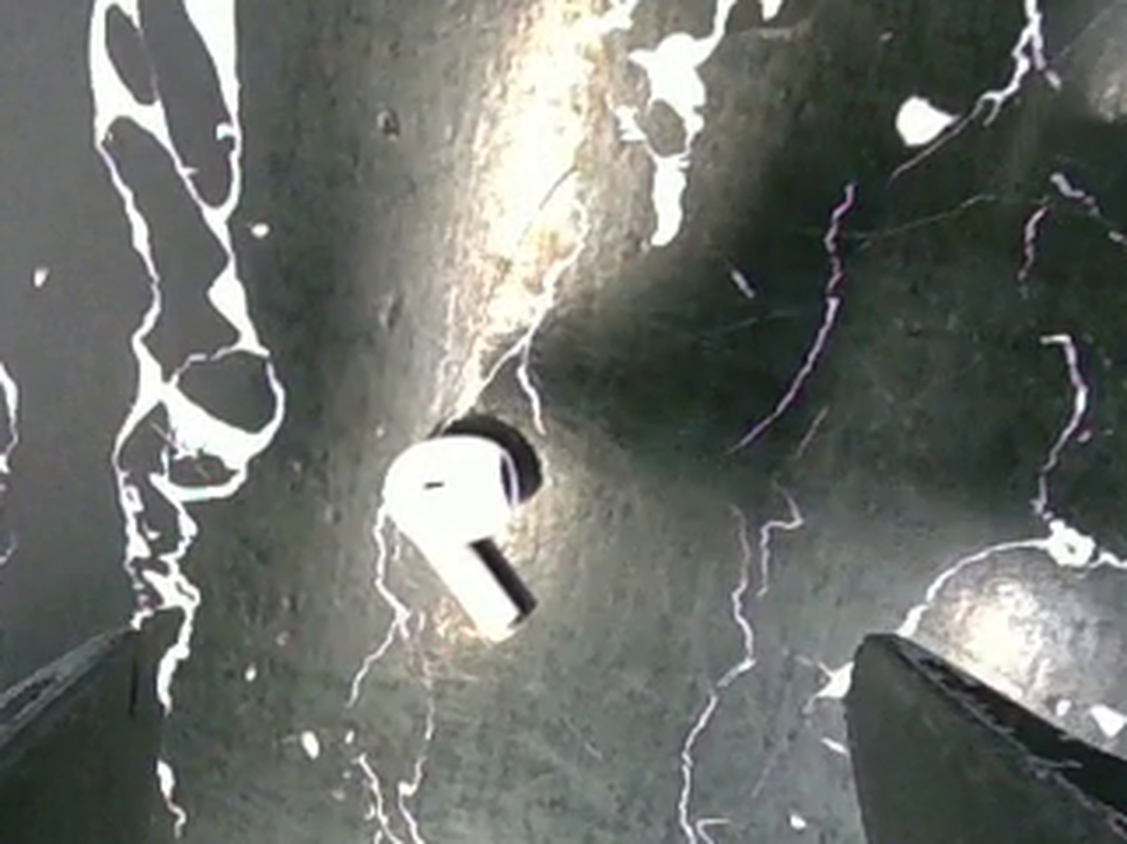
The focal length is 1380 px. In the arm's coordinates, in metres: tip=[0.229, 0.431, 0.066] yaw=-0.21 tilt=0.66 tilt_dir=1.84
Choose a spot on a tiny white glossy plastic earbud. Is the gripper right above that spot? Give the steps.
Tiny white glossy plastic earbud: at (453, 485)
Spot straight below the gripper: (623, 526)
Error right in the picture: about -0.021 m
Error up in the picture: about 0.007 m
Picture right, in the arm's axes = (cos(yaw), sin(yaw)) = (cos(-0.21), sin(-0.21)) = (0.978, -0.208)
Picture up, in the arm's axes = (-sin(yaw), cos(yaw)) = (0.208, 0.978)
Move = error right * picture right + error up * picture up = -0.021 * (0.978, -0.208) + 0.007 * (0.208, 0.978) = (-0.019, 0.011) m
Goal = tip + move = (0.229, 0.431) + (-0.019, 0.011) = (0.210, 0.442) m
Length of the move = sqrt((-0.019)^2 + 0.011^2) = 0.022 m
Lined up (within 0.02 m)? 0.022 >= 0.02, so no
